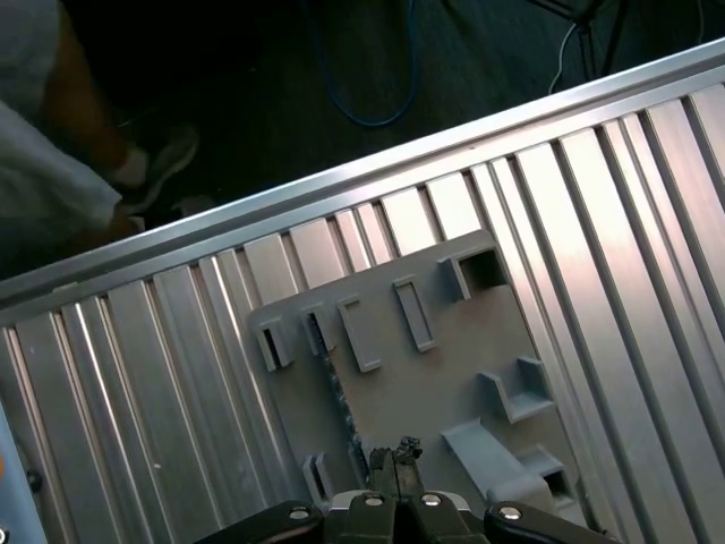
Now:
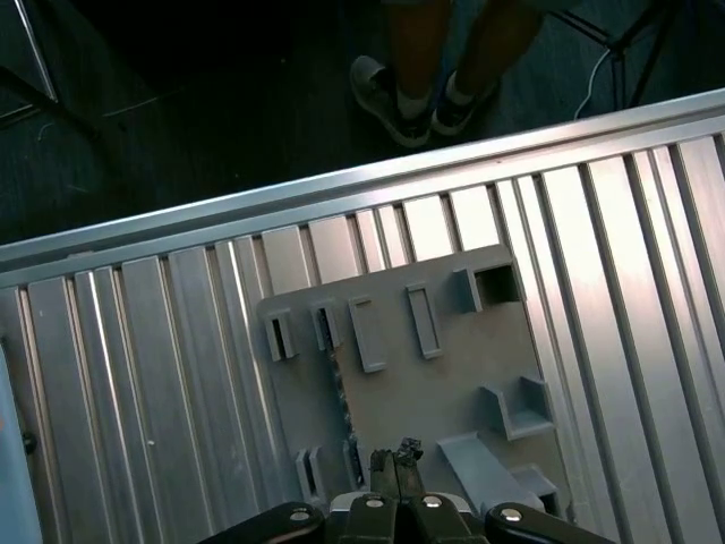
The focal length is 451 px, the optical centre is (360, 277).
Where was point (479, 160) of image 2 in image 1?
[453, 148]
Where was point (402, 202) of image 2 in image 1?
[380, 198]
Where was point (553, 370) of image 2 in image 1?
[548, 348]
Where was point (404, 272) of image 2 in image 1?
[390, 268]
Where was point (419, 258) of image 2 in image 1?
[403, 253]
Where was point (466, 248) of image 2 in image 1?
[448, 237]
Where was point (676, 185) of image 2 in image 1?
[650, 152]
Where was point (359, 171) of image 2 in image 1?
[333, 173]
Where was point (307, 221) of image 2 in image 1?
[288, 228]
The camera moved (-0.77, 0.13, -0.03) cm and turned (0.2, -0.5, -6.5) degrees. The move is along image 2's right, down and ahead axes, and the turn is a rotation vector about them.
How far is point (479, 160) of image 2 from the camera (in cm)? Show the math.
In image 1: (453, 148)
Lens distortion: small
With the camera's turn undone = (453, 148) rotated by (-0.2, 0.5, 6.5) degrees = (471, 161)
Disparity in x = 471 - 479 = -8 px, too small to triangulate
Depth ≈ 37.8 cm
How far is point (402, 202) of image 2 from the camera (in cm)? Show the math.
In image 1: (380, 198)
Lens distortion: small
With the camera's turn undone = (380, 198) rotated by (-0.2, 0.5, 6.5) degrees = (393, 203)
Disparity in x = 393 - 402 = -9 px, too small to triangulate
Depth ≈ 37.5 cm
